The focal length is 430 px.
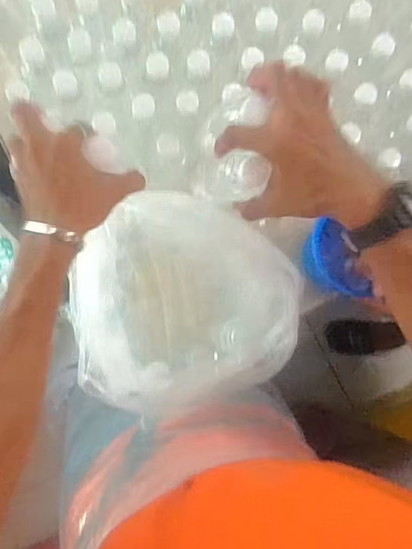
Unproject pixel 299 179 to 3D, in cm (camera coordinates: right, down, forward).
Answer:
(8.2, -8.3, 40.2)

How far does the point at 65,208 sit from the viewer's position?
382mm

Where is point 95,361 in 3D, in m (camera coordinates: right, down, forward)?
(-0.124, 0.098, 0.469)

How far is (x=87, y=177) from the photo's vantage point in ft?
1.316

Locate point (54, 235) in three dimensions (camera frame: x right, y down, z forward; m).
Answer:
(-0.132, -0.032, 0.371)

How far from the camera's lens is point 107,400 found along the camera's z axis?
1.535 feet

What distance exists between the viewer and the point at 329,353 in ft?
4.946

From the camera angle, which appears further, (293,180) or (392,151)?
(392,151)

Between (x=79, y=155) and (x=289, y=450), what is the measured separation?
412mm

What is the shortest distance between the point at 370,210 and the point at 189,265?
14.30 inches

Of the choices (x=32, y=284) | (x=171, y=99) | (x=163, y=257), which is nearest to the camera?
(x=32, y=284)

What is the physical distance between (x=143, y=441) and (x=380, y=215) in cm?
33.0

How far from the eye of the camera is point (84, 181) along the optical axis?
398mm

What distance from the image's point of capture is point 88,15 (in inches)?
22.51

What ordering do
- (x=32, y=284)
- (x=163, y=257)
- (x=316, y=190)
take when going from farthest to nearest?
(x=163, y=257) > (x=316, y=190) > (x=32, y=284)

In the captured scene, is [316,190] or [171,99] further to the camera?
[171,99]

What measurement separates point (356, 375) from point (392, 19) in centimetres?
108.7

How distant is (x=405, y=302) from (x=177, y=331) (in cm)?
37.4

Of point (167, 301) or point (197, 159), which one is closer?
point (197, 159)

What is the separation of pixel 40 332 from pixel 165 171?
0.278 meters

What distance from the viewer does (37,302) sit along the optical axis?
1.176 ft

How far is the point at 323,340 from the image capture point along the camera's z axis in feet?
4.952

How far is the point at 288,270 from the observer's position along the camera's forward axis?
1.619ft
